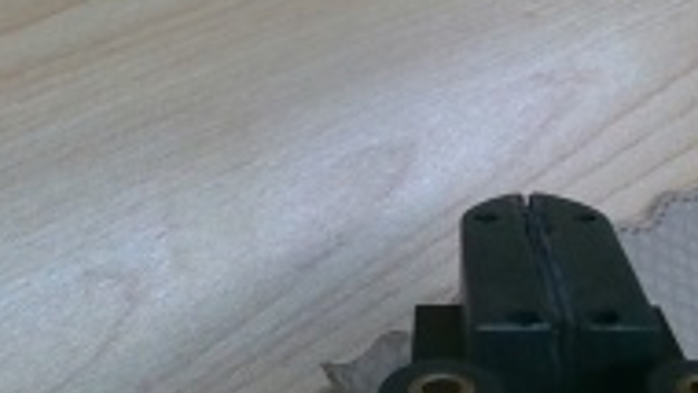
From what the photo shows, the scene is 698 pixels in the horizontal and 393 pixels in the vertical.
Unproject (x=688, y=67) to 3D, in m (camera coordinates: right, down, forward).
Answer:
(0.067, -0.025, 0.151)

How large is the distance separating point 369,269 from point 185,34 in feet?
0.177

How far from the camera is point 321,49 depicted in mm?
148

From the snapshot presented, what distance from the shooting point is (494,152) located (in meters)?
0.142

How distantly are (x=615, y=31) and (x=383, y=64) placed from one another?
47 mm

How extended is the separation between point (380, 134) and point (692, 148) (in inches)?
2.33

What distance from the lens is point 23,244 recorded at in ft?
0.433

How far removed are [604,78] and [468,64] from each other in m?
0.027

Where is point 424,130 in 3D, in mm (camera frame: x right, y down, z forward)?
(14, -12, 143)

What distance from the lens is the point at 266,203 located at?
136 mm

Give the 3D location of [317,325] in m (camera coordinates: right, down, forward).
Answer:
(-0.005, 0.021, 0.129)

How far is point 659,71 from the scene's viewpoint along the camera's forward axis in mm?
150

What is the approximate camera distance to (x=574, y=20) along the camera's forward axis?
0.504 ft

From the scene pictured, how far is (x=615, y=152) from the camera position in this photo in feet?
0.470

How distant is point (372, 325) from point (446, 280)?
14 mm

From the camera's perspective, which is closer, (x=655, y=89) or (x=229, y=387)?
(x=229, y=387)

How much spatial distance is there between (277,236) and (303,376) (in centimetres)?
2.3

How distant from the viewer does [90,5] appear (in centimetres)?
14.9

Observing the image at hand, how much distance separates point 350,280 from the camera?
0.132m
